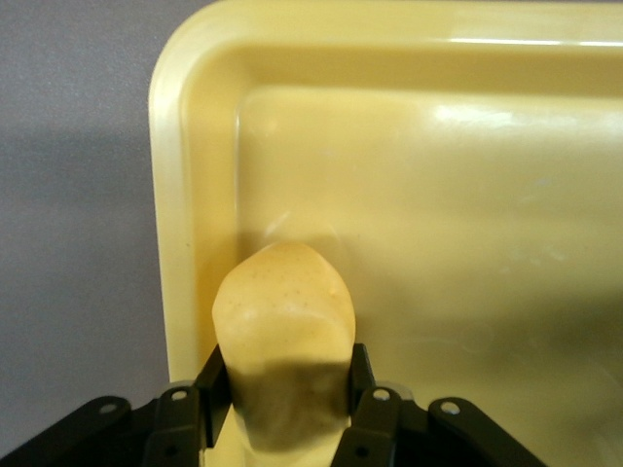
> what depth is the potato at
In m, please.
0.122 m.
> I need the length of the potato. In m, please.
0.073 m.
> width of the potato, in m?
0.047 m.
